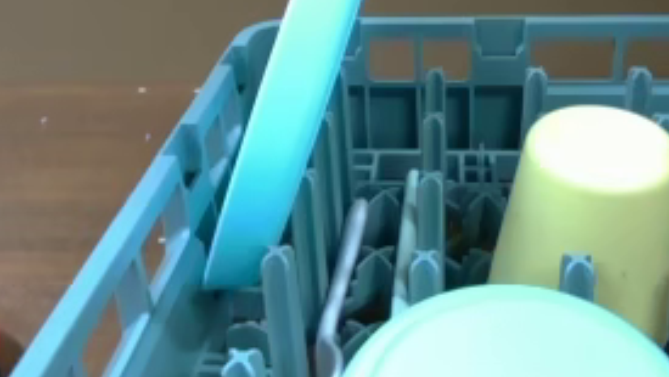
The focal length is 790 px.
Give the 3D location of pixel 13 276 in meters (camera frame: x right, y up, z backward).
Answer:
(-0.172, -0.046, -0.442)

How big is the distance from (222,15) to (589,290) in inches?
16.65

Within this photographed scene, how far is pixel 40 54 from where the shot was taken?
0.652m

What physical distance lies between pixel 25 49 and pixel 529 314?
544mm

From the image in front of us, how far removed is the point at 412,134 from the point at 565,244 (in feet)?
0.719

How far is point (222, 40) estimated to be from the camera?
62.7 cm

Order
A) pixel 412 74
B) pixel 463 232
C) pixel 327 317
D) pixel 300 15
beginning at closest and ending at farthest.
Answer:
pixel 300 15, pixel 327 317, pixel 463 232, pixel 412 74

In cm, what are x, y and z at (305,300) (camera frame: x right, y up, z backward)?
(-1.2, -4.8, -35.6)

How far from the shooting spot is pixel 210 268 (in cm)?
29.0

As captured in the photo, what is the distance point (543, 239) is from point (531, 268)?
0.61 inches

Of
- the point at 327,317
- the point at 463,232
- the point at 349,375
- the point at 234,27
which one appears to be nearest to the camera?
the point at 349,375

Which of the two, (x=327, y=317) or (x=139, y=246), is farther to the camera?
(x=327, y=317)

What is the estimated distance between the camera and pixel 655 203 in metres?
0.268

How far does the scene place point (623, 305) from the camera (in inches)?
11.10

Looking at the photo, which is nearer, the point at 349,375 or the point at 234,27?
the point at 349,375

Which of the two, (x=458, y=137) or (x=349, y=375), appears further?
(x=458, y=137)

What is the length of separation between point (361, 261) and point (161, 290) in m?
0.098

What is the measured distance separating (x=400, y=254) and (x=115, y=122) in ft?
0.991

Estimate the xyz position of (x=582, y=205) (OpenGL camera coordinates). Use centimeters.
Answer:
(8.6, -0.6, -27.1)

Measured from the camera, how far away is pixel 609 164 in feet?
0.901

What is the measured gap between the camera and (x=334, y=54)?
10.12 inches

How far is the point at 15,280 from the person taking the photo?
437 millimetres

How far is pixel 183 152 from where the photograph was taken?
35.0 cm
